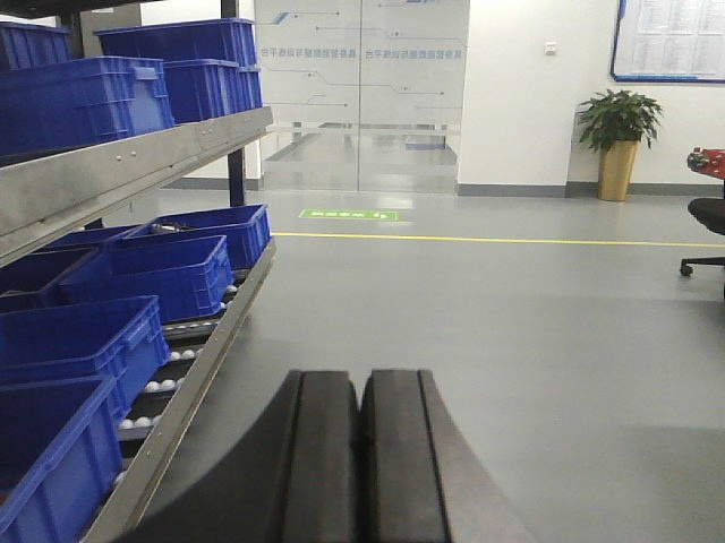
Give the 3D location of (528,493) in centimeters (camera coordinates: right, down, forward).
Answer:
(44.6, 63.4, 143.7)

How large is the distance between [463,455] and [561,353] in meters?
2.25

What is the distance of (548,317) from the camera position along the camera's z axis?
2501mm

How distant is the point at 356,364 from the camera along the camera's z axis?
2.05 m

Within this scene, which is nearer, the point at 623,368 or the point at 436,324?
the point at 623,368

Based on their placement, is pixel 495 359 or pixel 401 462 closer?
pixel 401 462

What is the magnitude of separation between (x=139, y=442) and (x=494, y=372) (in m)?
1.34

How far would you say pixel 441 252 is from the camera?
3402mm

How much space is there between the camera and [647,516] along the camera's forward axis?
1.36 metres

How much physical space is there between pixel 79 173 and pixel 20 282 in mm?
1185

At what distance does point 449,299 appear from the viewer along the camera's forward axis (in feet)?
8.81

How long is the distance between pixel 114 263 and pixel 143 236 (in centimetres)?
14.5

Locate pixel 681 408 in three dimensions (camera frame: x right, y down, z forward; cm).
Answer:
(105.6, 52.4, 181.0)

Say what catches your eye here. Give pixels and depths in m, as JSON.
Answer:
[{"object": "metal rack", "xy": [137, 164], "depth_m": 0.989}]

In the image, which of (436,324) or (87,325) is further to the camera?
(436,324)

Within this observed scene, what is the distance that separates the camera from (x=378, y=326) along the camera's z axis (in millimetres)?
2373

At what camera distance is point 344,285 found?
2.84 meters

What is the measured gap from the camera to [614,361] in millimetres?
2114
